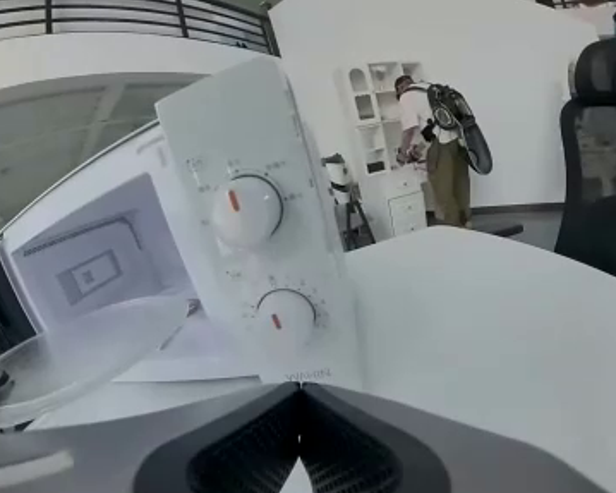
Comparing how far the point at [489, 91] and the control dials at [253, 206] are from the camera, the farther is the point at [489, 91].
In camera coordinates, the point at [491, 193] has a depth of 2.2 m.
Of the point at [412, 189] and the point at [151, 129], the one sitting further away is the point at [412, 189].
The camera is separated from the point at [405, 227] by 2.1 m.
The distance separating the point at [158, 42] and the point at [412, 189] is roughly 2.5 m.
